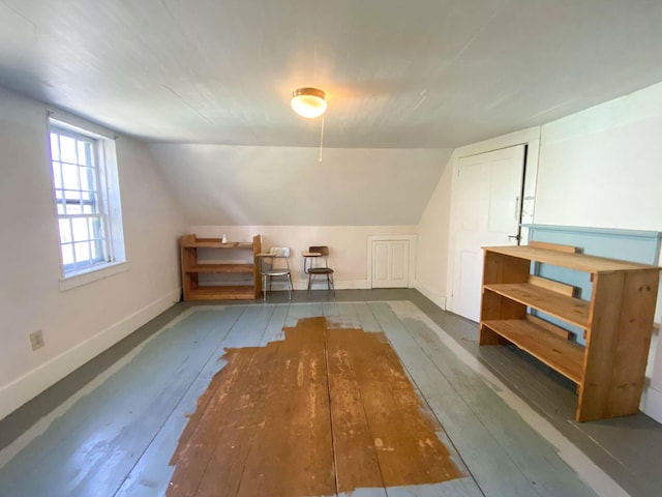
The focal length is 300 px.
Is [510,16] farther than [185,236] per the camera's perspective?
No

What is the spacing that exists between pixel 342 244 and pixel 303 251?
0.63m

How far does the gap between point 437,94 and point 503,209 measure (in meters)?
1.58

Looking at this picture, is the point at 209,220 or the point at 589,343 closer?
the point at 589,343

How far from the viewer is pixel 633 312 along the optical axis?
68.6 inches

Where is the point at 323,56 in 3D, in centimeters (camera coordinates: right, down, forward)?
(-4, -93, 146)

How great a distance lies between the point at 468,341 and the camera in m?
2.88

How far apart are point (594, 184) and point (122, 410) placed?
11.6 feet

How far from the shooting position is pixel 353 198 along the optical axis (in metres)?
4.20

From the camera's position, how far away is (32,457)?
4.96 ft

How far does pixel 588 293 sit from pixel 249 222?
3.97 meters

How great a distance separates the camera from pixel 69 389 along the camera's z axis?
2.09 metres

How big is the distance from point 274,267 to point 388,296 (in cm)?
181

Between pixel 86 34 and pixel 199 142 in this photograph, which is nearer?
pixel 86 34

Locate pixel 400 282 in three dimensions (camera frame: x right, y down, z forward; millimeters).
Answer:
(1130, 544, 4852)

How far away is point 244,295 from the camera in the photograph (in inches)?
167

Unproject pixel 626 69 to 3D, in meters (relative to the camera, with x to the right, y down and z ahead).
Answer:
(1.57, -0.95, 1.60)

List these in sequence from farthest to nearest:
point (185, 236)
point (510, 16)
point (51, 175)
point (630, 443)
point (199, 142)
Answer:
point (185, 236) > point (199, 142) > point (51, 175) > point (630, 443) > point (510, 16)

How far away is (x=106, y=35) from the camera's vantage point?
1277mm

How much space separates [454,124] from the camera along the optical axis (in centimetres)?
260

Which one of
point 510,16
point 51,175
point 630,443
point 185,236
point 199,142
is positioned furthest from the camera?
point 185,236

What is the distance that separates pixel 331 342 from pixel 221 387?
1073 millimetres

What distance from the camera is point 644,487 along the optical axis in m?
1.36
